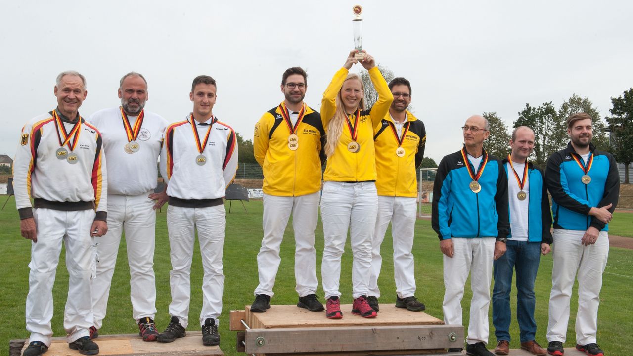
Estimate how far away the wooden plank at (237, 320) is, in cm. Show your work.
Endpoints: (237, 309), (237, 331)
True span ≈ 21.8 cm
Span in pixels = 331 - 309 = 22 px
Focal length ≈ 540 px
Distance from the camera = focal length * true span / span in pixels = 540 * 21.8 / 22 = 535.1 cm
